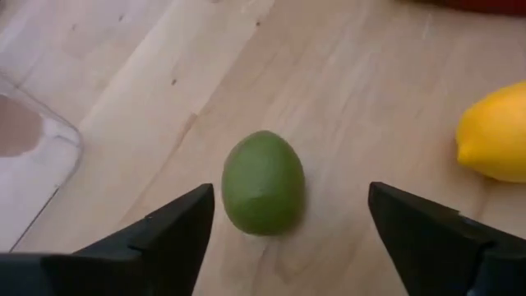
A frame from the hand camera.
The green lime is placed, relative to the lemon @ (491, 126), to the left in this shot.
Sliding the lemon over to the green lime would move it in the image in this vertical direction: down.
